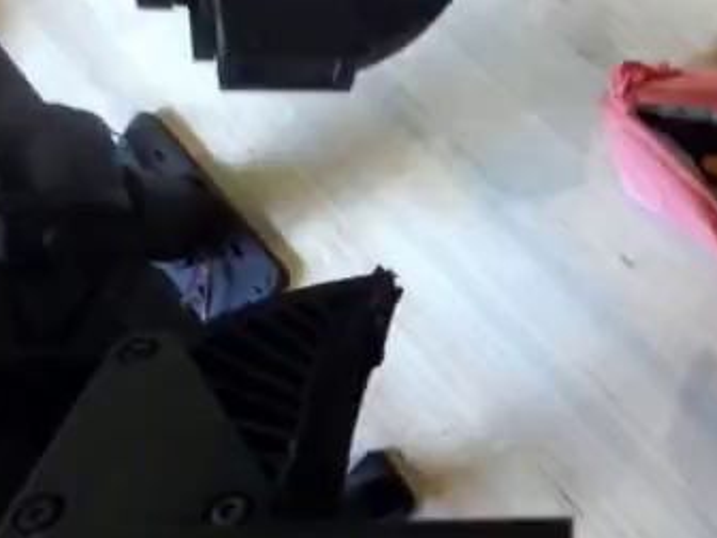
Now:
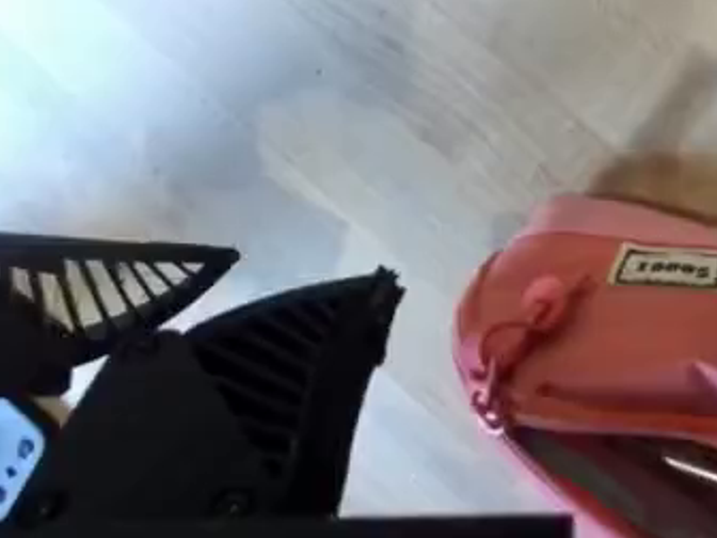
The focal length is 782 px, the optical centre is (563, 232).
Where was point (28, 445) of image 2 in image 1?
[268, 275]
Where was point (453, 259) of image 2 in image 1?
[589, 122]
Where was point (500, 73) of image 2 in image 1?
[630, 8]
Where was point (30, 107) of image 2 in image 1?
hidden
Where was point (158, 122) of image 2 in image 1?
[409, 53]
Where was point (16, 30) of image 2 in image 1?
hidden
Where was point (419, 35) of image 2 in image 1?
out of view
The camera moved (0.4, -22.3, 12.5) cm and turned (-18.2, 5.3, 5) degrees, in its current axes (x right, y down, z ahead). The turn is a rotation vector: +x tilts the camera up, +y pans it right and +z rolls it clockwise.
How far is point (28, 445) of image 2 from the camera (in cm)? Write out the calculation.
In image 1: (268, 275)
Lens distortion: small
Without the rotation = (268, 275) rotated by (18.2, -5.3, -5) degrees = (166, 50)
Disparity in y = 50 - 445 = -395 px
Pixels from centre = 50 - 232 = -182 px
Depth = (focal length * move down - pixels from centre * move ahead) / disparity = (782 * (-22.3) - (-182) * 12.5) / (-395) = (-17438.6 - (-2275)) / (-395) = -15163.6 / (-395) = 38.4 cm
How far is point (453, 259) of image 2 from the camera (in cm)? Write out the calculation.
In image 1: (589, 122)
Lens distortion: small
Without the rotation = (589, 122) rotated by (18.2, -5.3, -5) degrees = (493, -152)
Disparity in y = -152 - 259 = -411 px
Pixels from centre = -152 - 232 = -384 px
Depth = (focal length * move down - pixels from centre * move ahead) / disparity = (782 * (-22.3) - (-384) * 12.5) / (-411) = (-17438.6 - (-4800)) / (-411) = -12638.6 / (-411) = 30.8 cm
